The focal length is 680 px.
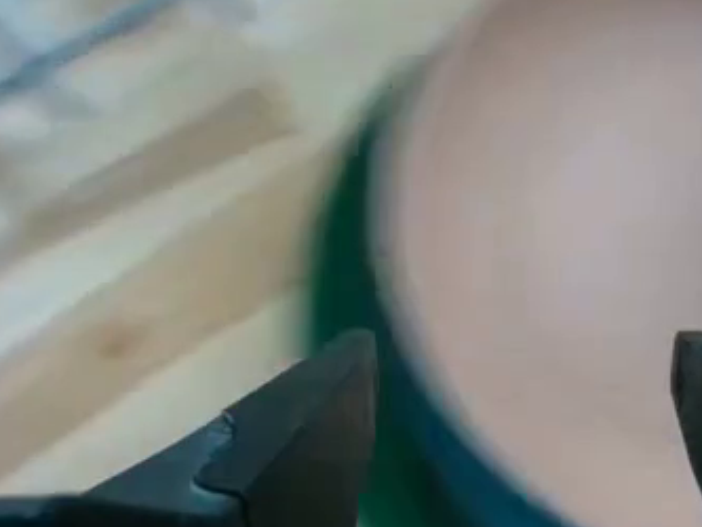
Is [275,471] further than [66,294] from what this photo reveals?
No

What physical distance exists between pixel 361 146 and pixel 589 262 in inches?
3.38

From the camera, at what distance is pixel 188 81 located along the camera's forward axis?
0.973 feet

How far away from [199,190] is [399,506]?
0.15m

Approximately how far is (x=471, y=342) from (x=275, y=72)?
0.16 meters

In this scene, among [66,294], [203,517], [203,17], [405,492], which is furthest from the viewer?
[203,17]

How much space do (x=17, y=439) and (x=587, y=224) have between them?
0.20 metres

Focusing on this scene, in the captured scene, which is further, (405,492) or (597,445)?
(405,492)

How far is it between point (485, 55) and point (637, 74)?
0.06 meters

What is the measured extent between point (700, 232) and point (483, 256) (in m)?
0.07

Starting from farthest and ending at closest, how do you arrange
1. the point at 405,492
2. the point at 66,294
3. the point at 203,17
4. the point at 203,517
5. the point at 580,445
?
the point at 203,17, the point at 66,294, the point at 405,492, the point at 580,445, the point at 203,517

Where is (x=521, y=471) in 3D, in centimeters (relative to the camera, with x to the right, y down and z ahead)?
(4.1, 5.0, 16.1)

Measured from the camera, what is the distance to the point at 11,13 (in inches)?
12.66

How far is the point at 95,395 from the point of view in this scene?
256 millimetres

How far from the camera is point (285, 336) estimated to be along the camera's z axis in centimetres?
25.3

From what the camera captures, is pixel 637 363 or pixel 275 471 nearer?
pixel 275 471

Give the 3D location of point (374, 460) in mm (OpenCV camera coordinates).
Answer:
(8, 57, 203)

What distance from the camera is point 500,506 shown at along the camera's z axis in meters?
0.17

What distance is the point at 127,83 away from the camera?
0.986ft

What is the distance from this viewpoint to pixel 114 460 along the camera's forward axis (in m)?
0.25

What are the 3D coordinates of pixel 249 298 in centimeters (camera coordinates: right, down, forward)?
(-3.6, 1.3, 26.0)

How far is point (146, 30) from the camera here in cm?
30.9

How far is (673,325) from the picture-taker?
0.620 ft
